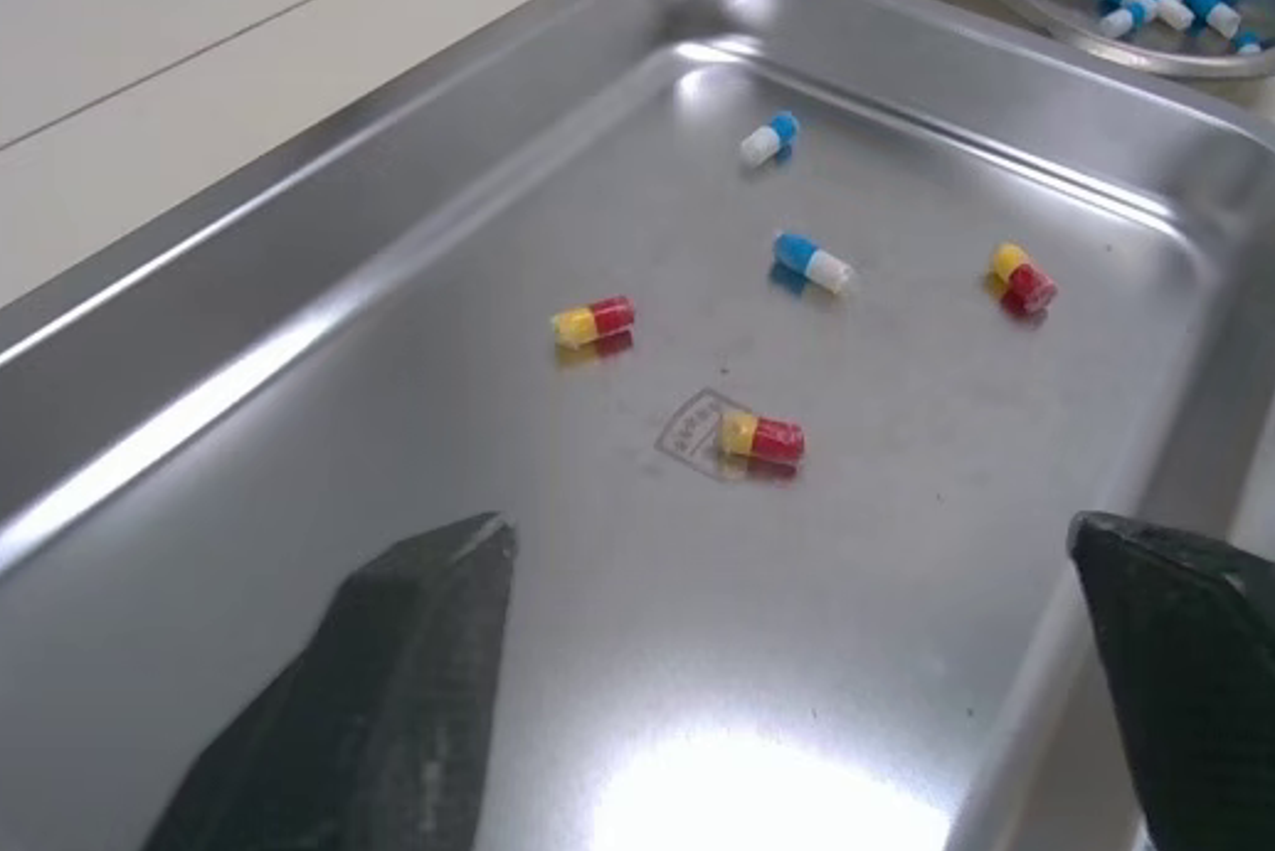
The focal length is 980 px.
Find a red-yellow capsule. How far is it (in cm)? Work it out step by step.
Pixel: (605, 316)
Edge pixels: (556, 334), (632, 311)
Span in the image = sqrt((632 - 556)^2 + (334 - 311)^2) = 79 px
Actual span: about 1.7 cm
Distance = focal length * actual span / span in the image = 980 * 1.7 / 79 = 21.1 cm
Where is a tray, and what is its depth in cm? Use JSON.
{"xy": [802, 716], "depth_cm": 15.8}
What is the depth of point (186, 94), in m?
0.26
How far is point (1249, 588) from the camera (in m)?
0.07
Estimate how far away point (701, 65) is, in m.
0.28
